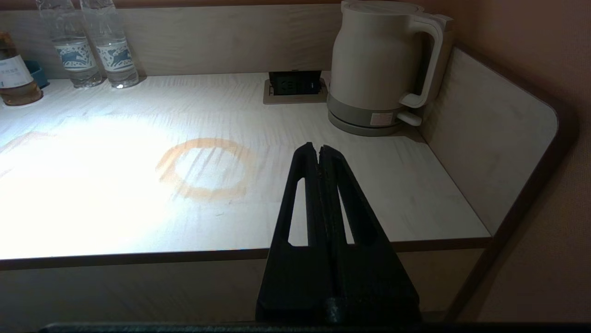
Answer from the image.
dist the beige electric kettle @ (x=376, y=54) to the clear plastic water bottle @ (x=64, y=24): 632 mm
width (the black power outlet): 52 mm
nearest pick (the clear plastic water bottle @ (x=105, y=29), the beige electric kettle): The beige electric kettle
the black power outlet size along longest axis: 105 mm
